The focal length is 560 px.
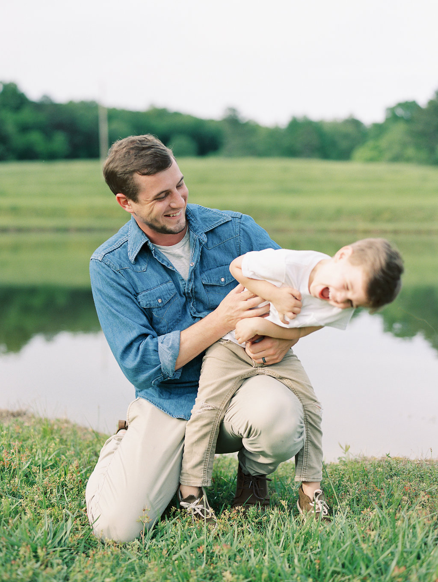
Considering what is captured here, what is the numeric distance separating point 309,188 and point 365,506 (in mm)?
25717

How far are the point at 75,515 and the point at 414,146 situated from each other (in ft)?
120

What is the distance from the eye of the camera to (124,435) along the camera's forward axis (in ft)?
8.68

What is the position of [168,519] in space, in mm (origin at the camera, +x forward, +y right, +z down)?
(2451, -219, 994)

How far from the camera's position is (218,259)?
2.75 metres

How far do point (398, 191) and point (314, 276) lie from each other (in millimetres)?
25673

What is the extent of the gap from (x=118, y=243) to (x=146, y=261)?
0.52 ft

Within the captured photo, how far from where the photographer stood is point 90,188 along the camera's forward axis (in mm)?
28578

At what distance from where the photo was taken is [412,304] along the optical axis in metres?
8.13

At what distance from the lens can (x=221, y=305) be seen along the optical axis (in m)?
2.48

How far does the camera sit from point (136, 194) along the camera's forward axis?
8.46 ft

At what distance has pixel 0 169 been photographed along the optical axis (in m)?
34.1

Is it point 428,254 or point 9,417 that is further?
point 428,254

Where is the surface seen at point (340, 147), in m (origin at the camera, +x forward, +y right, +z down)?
(41.66, 8.99, -10.57)

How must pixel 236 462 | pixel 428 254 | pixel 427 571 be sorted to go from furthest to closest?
pixel 428 254 → pixel 236 462 → pixel 427 571

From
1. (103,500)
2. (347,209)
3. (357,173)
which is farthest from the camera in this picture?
(357,173)

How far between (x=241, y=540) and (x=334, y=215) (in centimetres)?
2123

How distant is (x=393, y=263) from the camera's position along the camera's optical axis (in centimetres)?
198

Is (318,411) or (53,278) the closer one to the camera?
(318,411)

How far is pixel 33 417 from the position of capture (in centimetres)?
392

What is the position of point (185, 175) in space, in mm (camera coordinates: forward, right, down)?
(29875, -1780, -6110)

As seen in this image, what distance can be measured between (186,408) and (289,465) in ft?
3.17

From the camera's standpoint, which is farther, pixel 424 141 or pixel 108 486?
pixel 424 141
